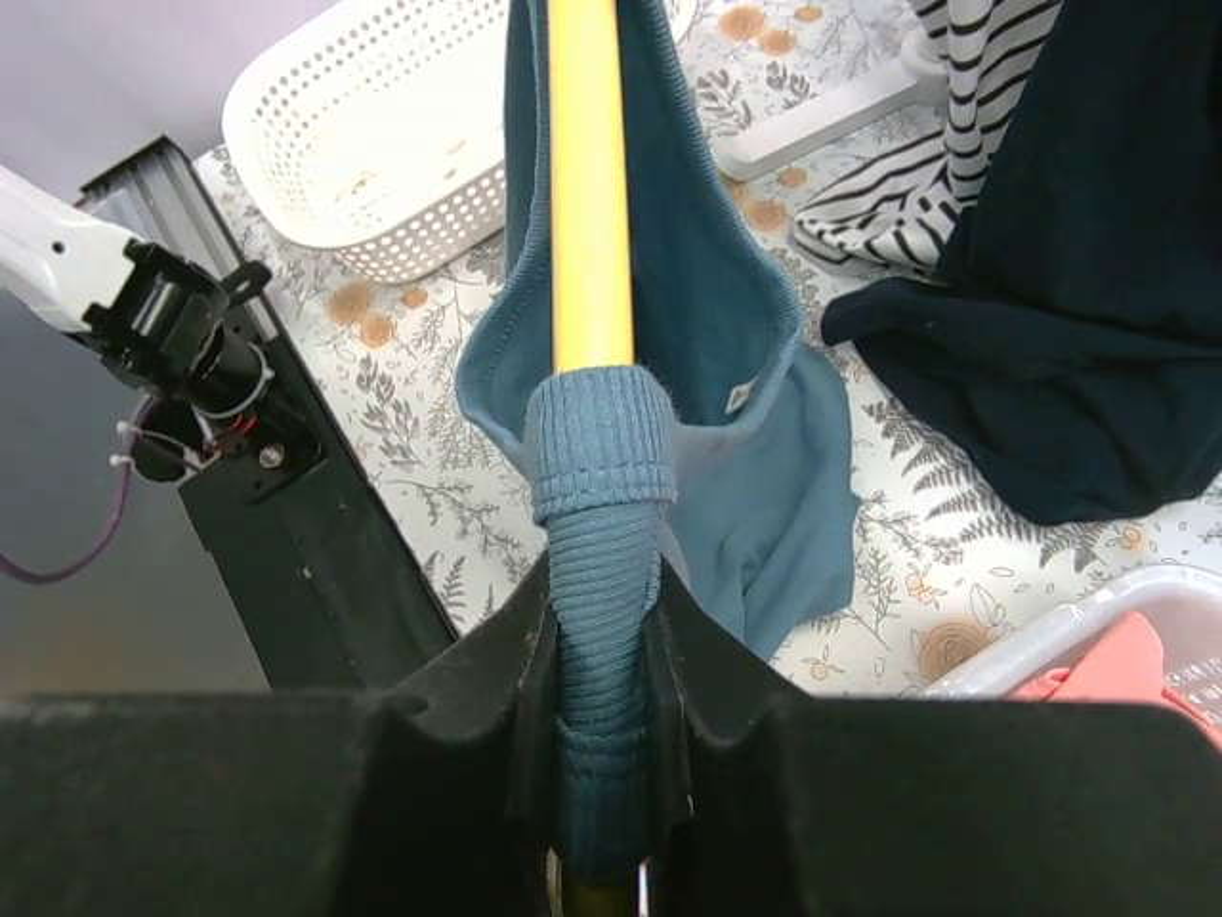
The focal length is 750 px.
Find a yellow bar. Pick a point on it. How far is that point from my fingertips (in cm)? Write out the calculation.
Where the fingertips would meet: at (604, 563), depth ≈ 14.9 cm
Yellow bar: at (592, 262), depth ≈ 11.1 cm
Forward = object depth − fingertip depth = 11.1 − 14.9 = -3.8 cm
Right of the fingertips ≈ -0.1 cm
Down from the fingertips ≈ -4.9 cm
Total distance = √(forward² + right² + down²) = √((-3.8)² + (-0.1)² + (-4.9)²) = 6.2 cm
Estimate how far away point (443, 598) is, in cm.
49.4
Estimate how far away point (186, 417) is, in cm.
59.1
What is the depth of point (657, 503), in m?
0.109
